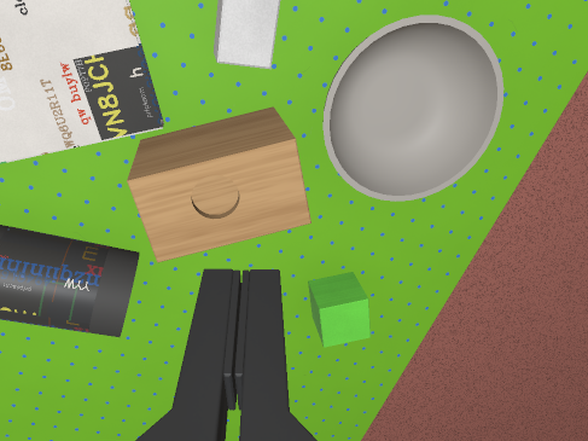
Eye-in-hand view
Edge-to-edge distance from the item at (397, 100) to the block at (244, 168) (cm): 1.7 cm
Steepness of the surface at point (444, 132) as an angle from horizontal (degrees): 44°
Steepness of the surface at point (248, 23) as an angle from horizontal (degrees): 0°
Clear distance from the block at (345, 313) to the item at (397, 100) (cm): 5.9 cm
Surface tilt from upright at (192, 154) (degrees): 0°
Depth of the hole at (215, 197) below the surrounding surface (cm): 0.4 cm
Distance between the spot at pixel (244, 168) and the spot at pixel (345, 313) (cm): 11.6 cm
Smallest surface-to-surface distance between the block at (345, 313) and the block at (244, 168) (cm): 6.9 cm
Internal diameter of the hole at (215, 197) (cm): 1.9 cm
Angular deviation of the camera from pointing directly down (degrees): 30°
